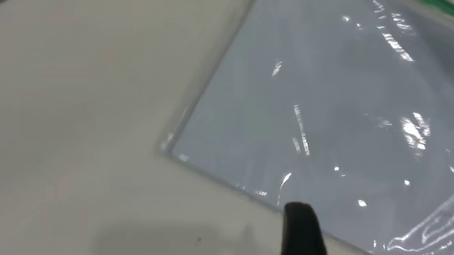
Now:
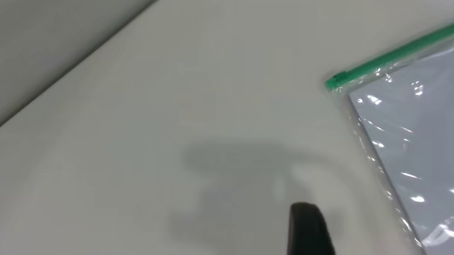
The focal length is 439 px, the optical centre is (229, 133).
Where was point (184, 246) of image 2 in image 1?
[50, 251]
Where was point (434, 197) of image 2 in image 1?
[338, 200]
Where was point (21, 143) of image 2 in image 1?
out of view
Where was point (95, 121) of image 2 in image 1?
out of view
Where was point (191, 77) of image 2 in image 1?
[81, 56]
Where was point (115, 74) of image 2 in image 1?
out of view
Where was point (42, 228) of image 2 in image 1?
out of view
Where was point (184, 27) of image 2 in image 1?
[79, 4]
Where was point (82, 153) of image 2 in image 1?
out of view
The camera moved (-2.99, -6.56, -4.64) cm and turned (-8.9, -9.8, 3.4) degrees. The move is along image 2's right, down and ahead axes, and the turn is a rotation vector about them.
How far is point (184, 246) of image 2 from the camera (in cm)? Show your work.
Match in image 1: (50, 251)
Lens distortion: small
Without the rotation = (50, 251) rotated by (8.9, 9.8, -3.4) degrees = (141, 184)
Shift in y = 184 - 246 = -62 px
Pixels from centre = 184 - 133 = 51 px
Depth = (focal length × move down - pixels from centre × move ahead) / shift = (439 × (-6.56) - 51 × (-4.64)) / (-62) = (-2879.84 - (-236.64)) / (-62) = -2643.2 / (-62) = 42.6 cm
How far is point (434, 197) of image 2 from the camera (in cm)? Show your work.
Match in image 1: (338, 200)
Lens distortion: small
Without the rotation = (338, 200) rotated by (8.9, 9.8, -3.4) degrees = (423, 124)
Shift in y = 124 - 197 = -73 px
Pixels from centre = 124 - 133 = -9 px
Depth = (focal length × move down - pixels from centre × move ahead) / shift = (439 × (-6.56) - (-9) × (-4.64)) / (-73) = (-2879.84 - 41.76) / (-73) = -2921.6 / (-73) = 40.0 cm
